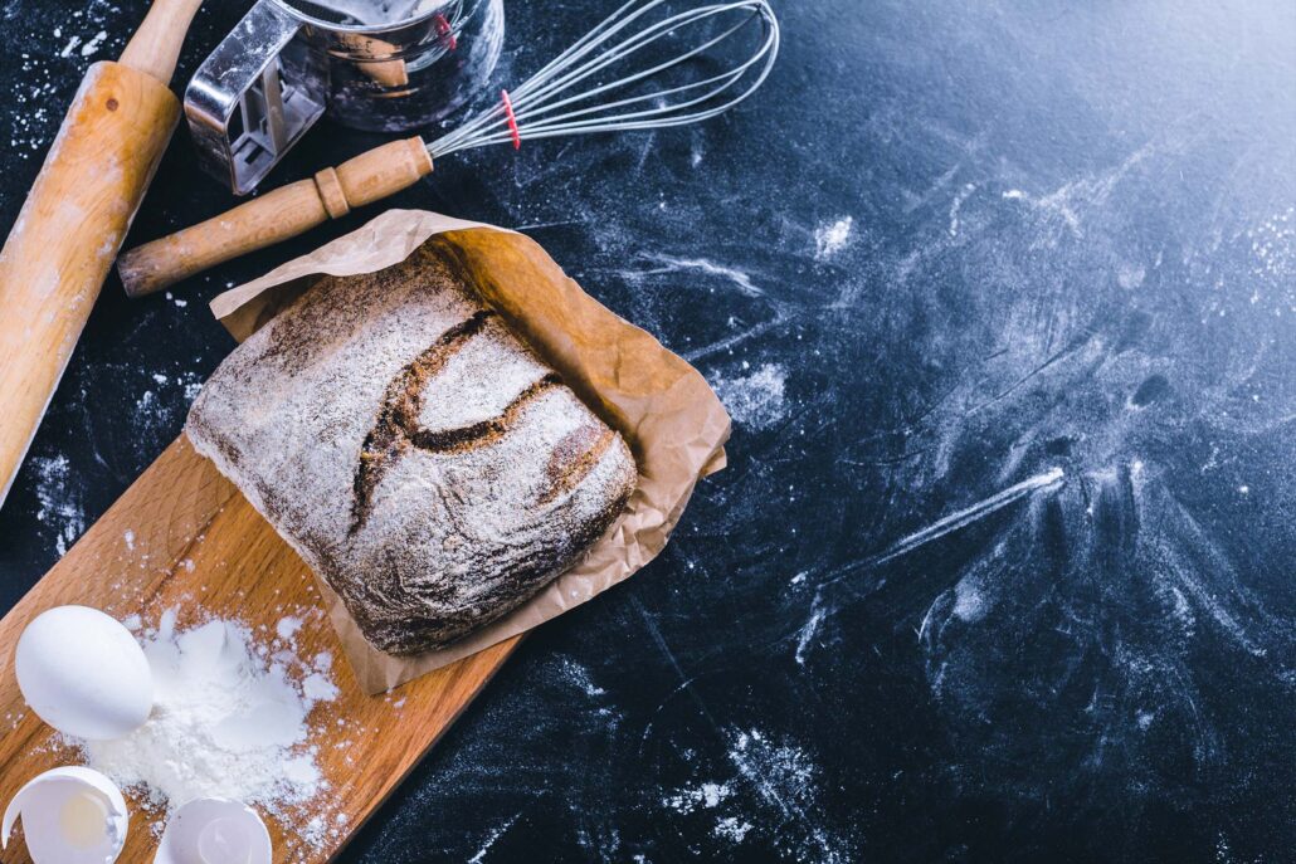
The white egg seen at [83, 674] is approximately 45 millimetres in width.
Tip to tip, the pile of white flour measures about 103 millimetres.
The true width of the parchment paper seen at [580, 357] is 172 millimetres.
